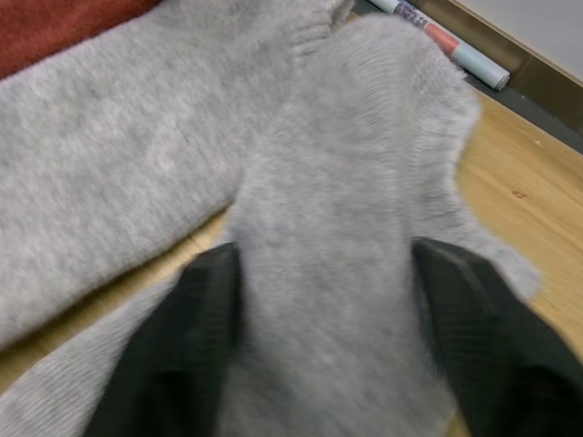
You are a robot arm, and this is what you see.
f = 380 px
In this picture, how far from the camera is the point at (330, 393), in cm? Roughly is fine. About 9 centimetres from the camera.
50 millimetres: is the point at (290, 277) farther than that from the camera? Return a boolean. True
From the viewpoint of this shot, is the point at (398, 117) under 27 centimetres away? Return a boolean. True
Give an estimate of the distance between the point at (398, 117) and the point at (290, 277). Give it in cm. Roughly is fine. Roughly 6 centimetres in a straight line.
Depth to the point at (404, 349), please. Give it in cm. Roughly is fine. About 9 centimetres.
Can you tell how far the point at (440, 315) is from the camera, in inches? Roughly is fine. The depth is 3 inches.
